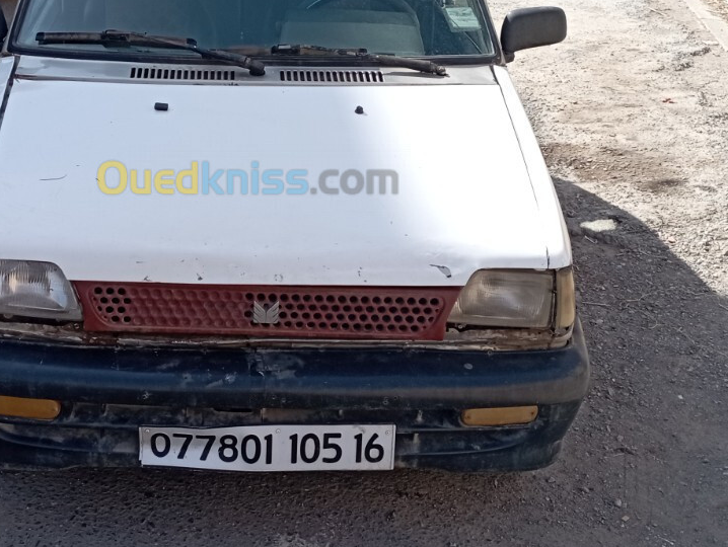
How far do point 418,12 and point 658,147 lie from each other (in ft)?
9.46

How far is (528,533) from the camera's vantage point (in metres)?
3.57

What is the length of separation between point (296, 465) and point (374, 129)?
956mm

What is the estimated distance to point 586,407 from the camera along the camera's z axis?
165 inches

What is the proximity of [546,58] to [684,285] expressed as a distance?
3.59 meters

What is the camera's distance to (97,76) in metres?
3.73

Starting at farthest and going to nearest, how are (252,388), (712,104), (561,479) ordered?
(712,104), (561,479), (252,388)

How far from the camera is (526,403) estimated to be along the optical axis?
3227 millimetres

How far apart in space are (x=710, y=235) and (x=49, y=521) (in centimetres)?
330

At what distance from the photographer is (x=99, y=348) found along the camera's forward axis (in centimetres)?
315

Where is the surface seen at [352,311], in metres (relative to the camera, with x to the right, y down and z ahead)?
(-0.03, 0.09, 3.19)

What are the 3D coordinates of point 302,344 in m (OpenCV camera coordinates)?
(-0.15, 0.17, 3.20)

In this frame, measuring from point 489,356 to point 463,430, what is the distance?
0.19 meters

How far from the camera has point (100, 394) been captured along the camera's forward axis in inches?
121

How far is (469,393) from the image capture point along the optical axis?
318 centimetres

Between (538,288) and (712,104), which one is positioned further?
(712,104)

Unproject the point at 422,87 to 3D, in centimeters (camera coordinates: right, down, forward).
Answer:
(17, -54, 380)

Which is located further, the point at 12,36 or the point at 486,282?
the point at 12,36

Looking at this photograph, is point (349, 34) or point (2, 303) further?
point (349, 34)

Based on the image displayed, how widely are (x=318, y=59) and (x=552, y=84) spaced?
4.18m

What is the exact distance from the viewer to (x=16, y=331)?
3.16 metres

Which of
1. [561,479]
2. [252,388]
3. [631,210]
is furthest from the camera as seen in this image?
[631,210]

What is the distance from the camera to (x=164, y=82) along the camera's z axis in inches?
145
